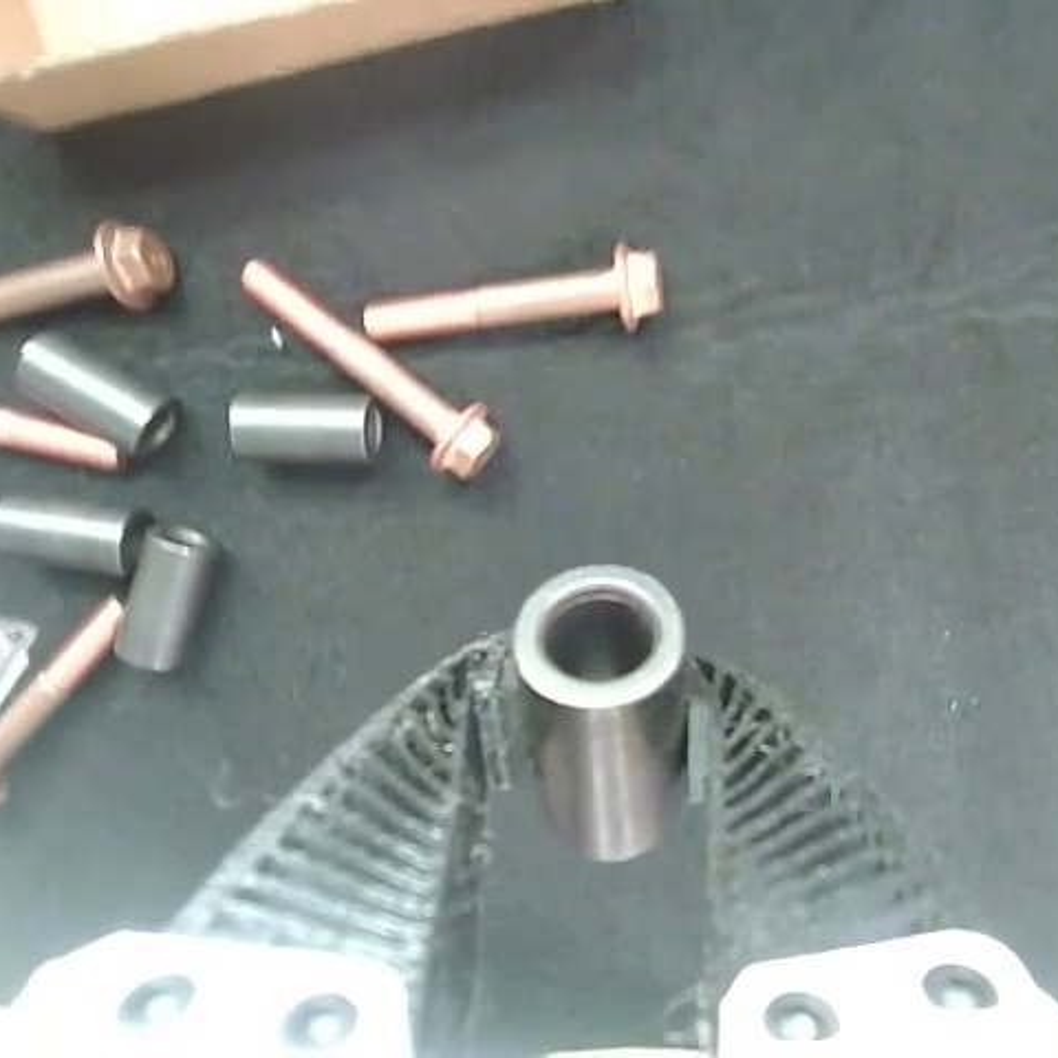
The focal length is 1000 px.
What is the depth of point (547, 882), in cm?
28.3
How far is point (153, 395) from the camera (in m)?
0.260
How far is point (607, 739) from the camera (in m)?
0.113
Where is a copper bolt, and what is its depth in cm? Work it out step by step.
Location: (463, 439)
Edge pixels: (288, 278), (486, 462)
Apparent size = sqrt((486 - 288)^2 + (462 - 278)^2) = 270 px
Real size ≈ 7.1 cm
Depth = focal length * real size / apparent size = 1000 * 7.1 / 270 = 26.3 cm
